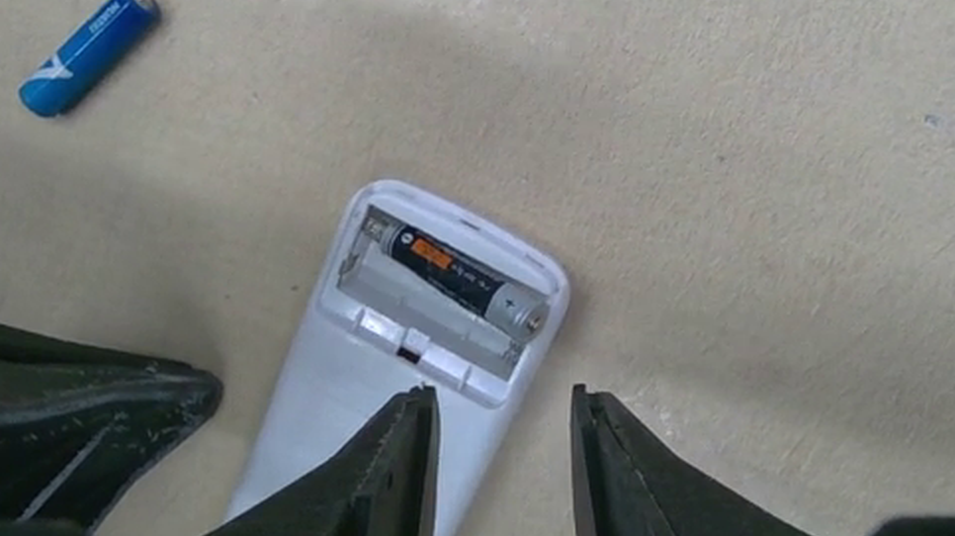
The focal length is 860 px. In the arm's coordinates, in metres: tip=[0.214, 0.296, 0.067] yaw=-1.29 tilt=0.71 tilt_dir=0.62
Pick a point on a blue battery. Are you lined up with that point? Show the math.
Blue battery: at (95, 48)
Where the gripper would land if lowered straight down: (560, 338)
Error right in the image ≈ -0.114 m
Error up in the image ≈ 0.065 m
Image right, in the arm's axes = (cos(yaw), sin(yaw)) = (cos(-1.29), sin(-1.29)) = (0.277, -0.961)
Image up, in the arm's axes = (-sin(yaw), cos(yaw)) = (0.961, 0.277)
Move = error right × image right + error up × image up = -0.114 × (0.277, -0.961) + 0.065 × (0.961, 0.277) = (0.031, 0.128) m
Target = tip + move = (0.214, 0.296) + (0.031, 0.128) = (0.245, 0.424) m
Length of the move = √(0.031² + 0.128²) = 0.132 m
Lined up (within 0.02 m)? 0.132 ≥ 0.02, so no
